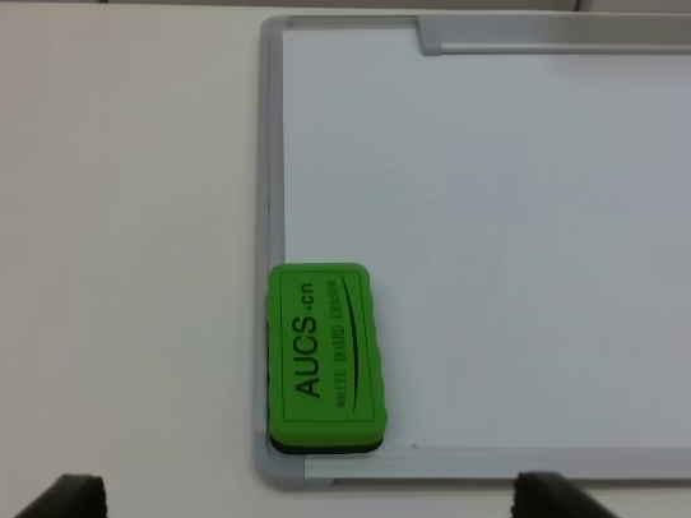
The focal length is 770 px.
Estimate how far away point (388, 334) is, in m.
0.46
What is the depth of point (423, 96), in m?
0.59
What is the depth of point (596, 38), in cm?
64.1
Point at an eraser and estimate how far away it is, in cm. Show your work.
Position in the image: (323, 356)
Edges: (268, 359), (380, 357)
Span in the image = √((380 − 268)² + (359 − 357)²) = 112 px
Physical span ≈ 6.0 cm
Depth = focal length × physical span / span in the image = 770 × 6.0 / 112 = 41.2 cm
